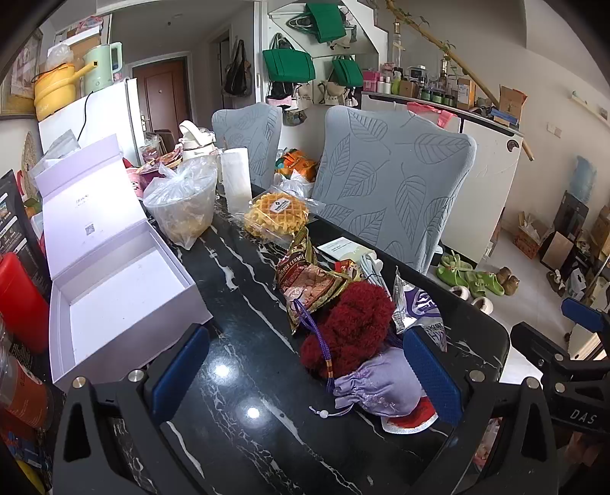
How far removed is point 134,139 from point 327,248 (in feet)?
3.355

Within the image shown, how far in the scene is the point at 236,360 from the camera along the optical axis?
220mm

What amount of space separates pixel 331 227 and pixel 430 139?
348mm

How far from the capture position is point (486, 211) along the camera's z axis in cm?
114.4

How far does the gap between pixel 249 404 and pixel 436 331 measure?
0.619 feet

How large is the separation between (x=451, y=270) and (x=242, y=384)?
146.1 centimetres

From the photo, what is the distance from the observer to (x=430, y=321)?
0.205 metres

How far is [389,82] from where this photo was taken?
1.234 metres

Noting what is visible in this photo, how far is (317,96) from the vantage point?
6.440ft

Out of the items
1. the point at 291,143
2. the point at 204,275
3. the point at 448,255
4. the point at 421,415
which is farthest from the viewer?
the point at 291,143

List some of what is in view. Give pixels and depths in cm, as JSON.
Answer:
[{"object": "leaf-patterned chair cover", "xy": [393, 190], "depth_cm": 53.9}, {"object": "lavender drawstring pouch", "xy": [381, 385], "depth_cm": 15.8}, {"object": "open white gift box", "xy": [114, 289], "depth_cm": 28.3}, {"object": "cluttered black marble table", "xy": [236, 289], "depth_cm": 29.8}]

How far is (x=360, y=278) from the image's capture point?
26.9cm

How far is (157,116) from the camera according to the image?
2.640 metres

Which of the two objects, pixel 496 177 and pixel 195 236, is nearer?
pixel 195 236

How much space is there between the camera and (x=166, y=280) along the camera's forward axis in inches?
11.96

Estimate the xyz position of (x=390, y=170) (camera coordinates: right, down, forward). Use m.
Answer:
(0.222, -0.221, 0.538)

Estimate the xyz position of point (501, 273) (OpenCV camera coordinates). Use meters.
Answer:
(1.408, 0.116, 1.227)

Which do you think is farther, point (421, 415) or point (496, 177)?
point (496, 177)
